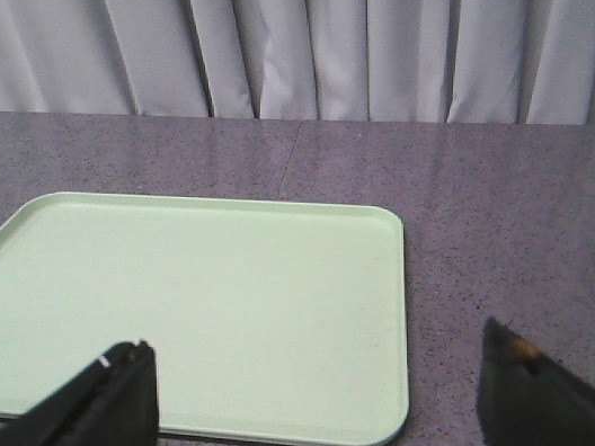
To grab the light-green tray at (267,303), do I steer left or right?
Left.
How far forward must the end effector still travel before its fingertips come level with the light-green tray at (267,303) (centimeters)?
28.9 cm.
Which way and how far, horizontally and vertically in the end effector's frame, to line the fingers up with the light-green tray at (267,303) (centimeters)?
3.3 cm to the left, then 14.0 cm down.
